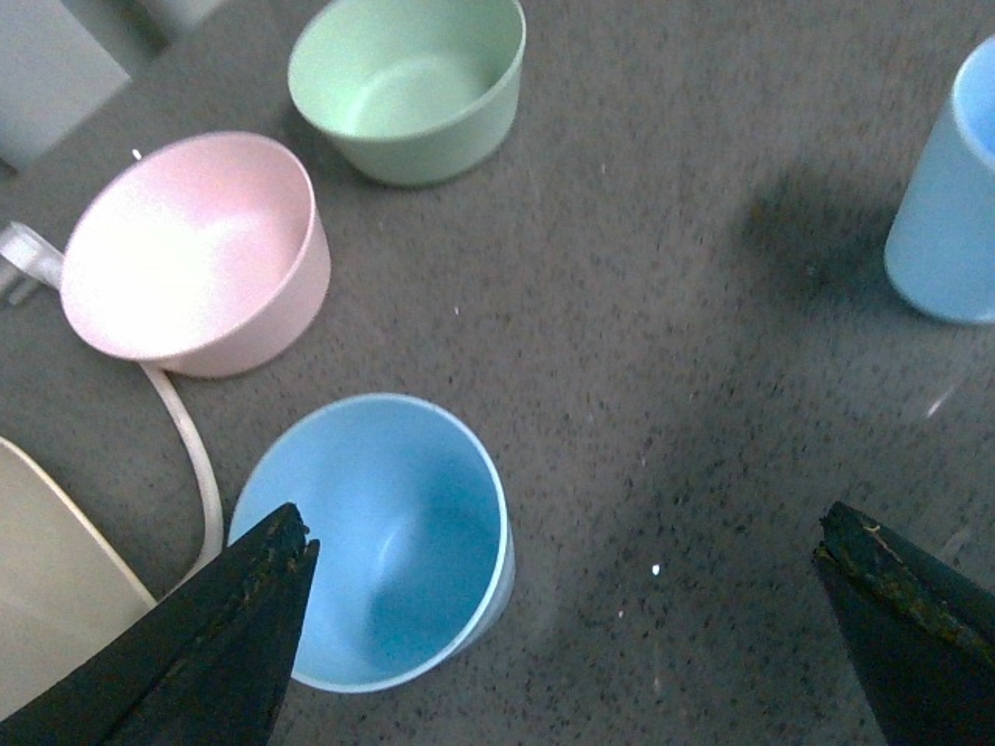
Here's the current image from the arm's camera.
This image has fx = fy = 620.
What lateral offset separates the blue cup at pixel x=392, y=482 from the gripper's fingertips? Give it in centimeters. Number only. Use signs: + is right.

-4.6

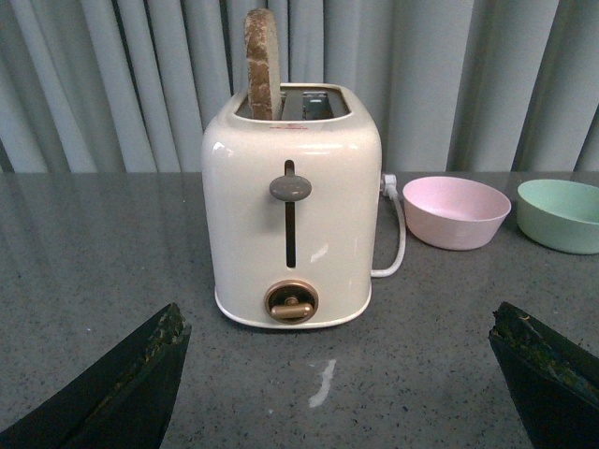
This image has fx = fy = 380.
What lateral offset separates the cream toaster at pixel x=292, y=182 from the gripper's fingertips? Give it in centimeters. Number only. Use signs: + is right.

-1.2

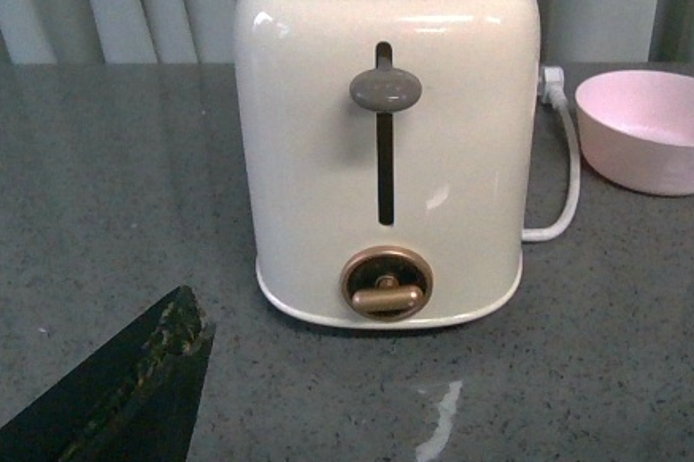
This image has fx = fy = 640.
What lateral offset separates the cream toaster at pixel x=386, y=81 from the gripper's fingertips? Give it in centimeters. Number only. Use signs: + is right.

-1.2

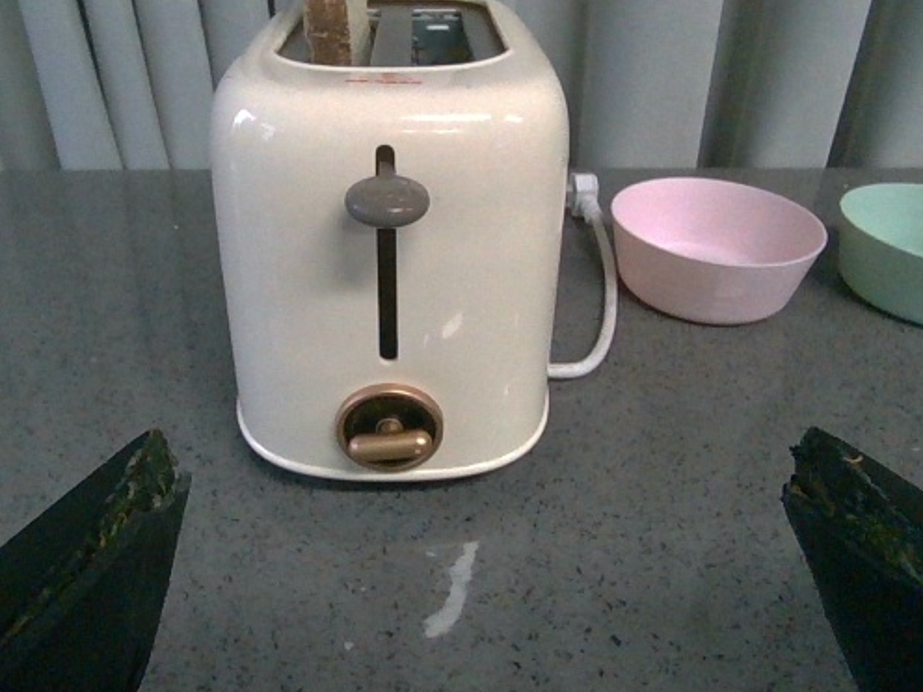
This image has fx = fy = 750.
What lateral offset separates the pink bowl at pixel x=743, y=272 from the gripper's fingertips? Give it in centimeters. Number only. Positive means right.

+16.6

